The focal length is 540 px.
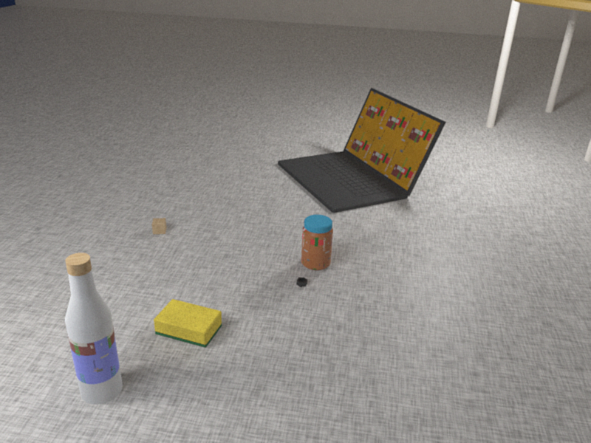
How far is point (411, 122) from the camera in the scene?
1464 millimetres

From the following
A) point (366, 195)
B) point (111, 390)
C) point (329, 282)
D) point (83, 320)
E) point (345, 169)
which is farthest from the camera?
point (345, 169)

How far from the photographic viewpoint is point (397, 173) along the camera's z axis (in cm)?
147.4

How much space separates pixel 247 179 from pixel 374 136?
0.392 metres

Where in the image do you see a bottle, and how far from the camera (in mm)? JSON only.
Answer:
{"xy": [91, 335], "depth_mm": 731}

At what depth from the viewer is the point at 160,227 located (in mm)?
1217

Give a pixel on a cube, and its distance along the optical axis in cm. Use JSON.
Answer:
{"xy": [159, 226], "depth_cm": 121.5}

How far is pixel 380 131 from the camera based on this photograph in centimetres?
156.1

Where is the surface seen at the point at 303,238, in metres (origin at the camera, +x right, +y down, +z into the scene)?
(0.017, 0.035, 1.095)

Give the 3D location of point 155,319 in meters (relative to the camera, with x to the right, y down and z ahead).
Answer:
(-0.235, 0.164, 0.912)

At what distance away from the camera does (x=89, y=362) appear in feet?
2.465

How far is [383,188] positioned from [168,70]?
153.7cm

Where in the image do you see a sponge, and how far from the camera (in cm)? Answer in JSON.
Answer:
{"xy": [188, 323], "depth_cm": 90.6}

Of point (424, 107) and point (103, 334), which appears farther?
point (424, 107)

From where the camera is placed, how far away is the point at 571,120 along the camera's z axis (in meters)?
2.100

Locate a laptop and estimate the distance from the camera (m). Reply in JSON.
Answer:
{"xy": [371, 156], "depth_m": 1.574}

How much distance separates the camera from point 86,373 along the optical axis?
760 millimetres

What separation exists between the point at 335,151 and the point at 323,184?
11.30 inches

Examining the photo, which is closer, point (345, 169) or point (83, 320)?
point (83, 320)

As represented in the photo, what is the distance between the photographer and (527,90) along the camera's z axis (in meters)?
2.489

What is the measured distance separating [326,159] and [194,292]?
72.8 cm
